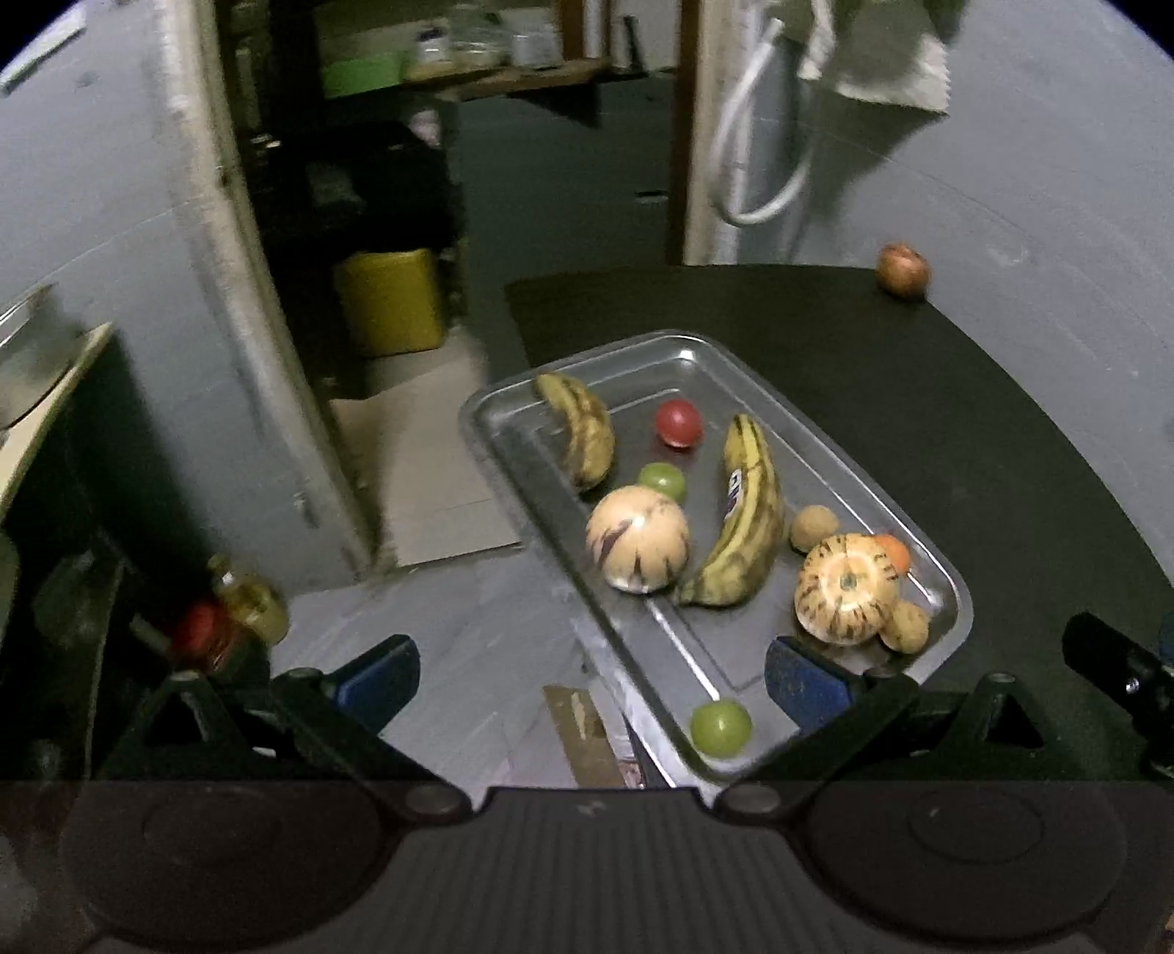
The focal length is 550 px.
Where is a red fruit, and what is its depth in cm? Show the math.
Position in the image: (677, 423)
Opposite edges: (679, 398), (679, 450)
Apparent size = 450 - 398 = 52 px
Physical size ≈ 3.4 cm
Depth = focal length * physical size / apparent size = 550 * 3.4 / 52 = 36.0 cm
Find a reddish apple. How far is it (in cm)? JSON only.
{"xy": [905, 271], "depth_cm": 49.5}
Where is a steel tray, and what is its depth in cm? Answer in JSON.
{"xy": [947, 580], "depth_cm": 26.7}
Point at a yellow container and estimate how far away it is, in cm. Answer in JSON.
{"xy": [393, 301], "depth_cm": 155.6}
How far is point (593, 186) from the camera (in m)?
1.036
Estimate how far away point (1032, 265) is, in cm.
37.1
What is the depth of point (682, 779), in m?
0.203
